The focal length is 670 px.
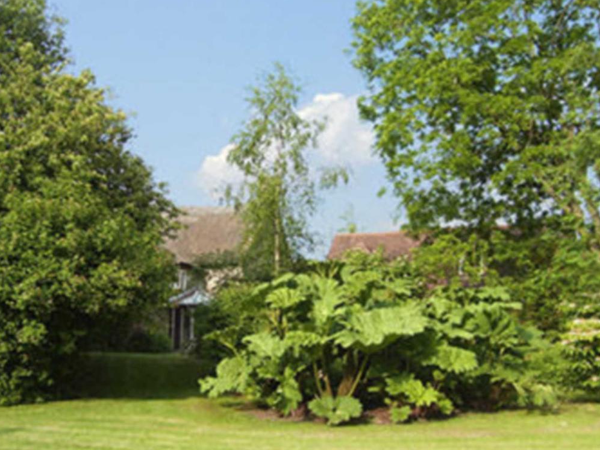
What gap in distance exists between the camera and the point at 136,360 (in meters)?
21.8

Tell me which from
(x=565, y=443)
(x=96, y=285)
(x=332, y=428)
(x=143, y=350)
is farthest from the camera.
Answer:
(x=143, y=350)

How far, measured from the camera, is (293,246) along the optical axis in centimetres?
2034

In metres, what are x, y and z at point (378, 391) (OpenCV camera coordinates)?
(1.38, 2.92, 11.77)

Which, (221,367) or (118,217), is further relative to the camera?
(118,217)

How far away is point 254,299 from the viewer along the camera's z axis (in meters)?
12.4

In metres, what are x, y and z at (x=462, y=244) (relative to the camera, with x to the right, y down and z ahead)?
(4.99, 0.61, 20.59)

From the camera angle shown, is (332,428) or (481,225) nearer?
(332,428)

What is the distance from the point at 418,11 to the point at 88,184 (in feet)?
41.7

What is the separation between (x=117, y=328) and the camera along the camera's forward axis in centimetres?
1775

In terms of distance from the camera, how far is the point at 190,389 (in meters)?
17.4

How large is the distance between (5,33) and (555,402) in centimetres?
1636

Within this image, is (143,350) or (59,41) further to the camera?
(143,350)

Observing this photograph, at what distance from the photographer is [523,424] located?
10.6m

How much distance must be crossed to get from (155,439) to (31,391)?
6.48m

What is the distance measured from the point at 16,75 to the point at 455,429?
1395 centimetres

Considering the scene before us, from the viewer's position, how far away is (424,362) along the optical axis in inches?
445

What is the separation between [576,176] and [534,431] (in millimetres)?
6083

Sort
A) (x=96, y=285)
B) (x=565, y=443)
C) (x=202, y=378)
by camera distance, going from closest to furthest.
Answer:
(x=565, y=443), (x=96, y=285), (x=202, y=378)

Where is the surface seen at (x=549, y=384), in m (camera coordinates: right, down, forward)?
(4.53, 2.90, 12.21)

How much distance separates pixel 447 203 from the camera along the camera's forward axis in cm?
2208

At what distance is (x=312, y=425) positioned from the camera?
11.1 metres

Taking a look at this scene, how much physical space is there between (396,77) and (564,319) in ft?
32.7
